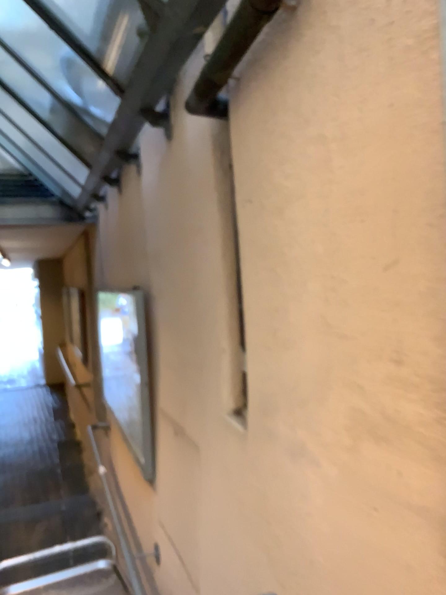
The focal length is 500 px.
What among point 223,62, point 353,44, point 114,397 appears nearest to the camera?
point 353,44

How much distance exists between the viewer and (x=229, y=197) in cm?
143

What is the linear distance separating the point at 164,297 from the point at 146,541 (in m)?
1.24

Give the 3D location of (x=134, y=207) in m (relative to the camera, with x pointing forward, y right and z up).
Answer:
(2.59, -0.46, 0.46)

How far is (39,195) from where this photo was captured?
15.0ft

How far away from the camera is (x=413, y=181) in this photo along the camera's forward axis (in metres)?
0.66

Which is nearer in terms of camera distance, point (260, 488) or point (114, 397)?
point (260, 488)

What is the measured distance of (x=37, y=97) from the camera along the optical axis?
97.0 inches

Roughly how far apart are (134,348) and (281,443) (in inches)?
61.8

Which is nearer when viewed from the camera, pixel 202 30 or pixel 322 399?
pixel 322 399

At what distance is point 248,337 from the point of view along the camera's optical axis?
126 cm

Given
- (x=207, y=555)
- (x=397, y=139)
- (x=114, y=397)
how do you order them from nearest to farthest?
(x=397, y=139)
(x=207, y=555)
(x=114, y=397)

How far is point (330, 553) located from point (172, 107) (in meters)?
1.42

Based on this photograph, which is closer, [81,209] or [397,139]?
[397,139]

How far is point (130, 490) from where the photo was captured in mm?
3039

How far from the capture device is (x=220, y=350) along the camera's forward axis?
1.48 metres

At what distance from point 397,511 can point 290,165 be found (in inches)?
24.7

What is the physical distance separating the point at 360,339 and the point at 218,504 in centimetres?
96

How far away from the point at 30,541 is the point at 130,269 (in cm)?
272

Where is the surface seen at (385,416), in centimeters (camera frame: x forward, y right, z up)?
(74, 24, -18)

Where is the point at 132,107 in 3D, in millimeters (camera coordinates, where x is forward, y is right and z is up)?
(1789, -326, 673)

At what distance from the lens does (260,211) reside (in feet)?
3.68

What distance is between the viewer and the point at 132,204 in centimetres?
264
